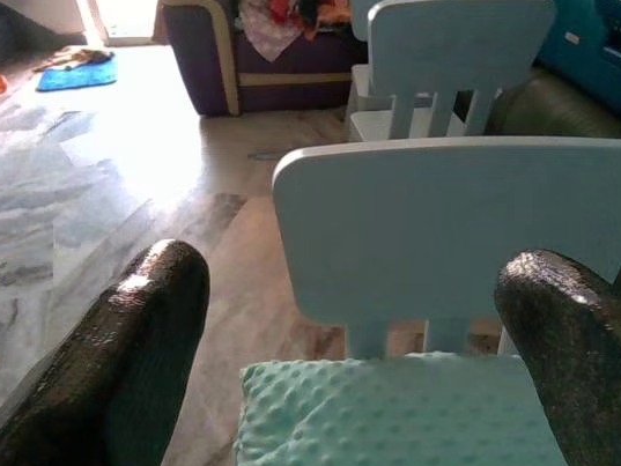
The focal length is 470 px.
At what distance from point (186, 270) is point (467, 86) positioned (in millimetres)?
1017

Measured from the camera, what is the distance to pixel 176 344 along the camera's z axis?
8.3 cm

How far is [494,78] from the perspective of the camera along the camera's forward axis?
3.213 feet

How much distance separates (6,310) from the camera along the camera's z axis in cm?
114.7

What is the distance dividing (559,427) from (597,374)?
0.019 meters

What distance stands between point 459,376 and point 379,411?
0.296 ft

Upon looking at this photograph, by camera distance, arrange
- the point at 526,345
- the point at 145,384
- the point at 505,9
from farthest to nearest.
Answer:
the point at 505,9 > the point at 526,345 > the point at 145,384

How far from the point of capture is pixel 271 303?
44.88 inches

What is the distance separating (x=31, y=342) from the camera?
106.6 centimetres

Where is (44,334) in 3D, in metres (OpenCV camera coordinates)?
(-0.613, 0.234, 1.083)

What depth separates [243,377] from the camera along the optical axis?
504mm

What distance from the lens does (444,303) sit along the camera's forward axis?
1.632 feet

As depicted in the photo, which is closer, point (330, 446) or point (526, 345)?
point (526, 345)

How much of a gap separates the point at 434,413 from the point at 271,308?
0.740m

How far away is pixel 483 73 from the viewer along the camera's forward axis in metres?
0.965

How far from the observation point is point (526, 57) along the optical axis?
954 millimetres

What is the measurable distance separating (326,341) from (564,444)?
983mm

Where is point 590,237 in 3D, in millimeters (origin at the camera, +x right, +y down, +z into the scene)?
(286, 5, 465)

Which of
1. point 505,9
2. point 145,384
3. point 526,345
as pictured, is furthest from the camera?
point 505,9

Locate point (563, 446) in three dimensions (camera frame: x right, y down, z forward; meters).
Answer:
(0.045, 0.038, 0.080)

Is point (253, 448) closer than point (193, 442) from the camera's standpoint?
Yes

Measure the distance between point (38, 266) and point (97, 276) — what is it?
181 mm

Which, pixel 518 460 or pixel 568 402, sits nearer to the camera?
pixel 568 402
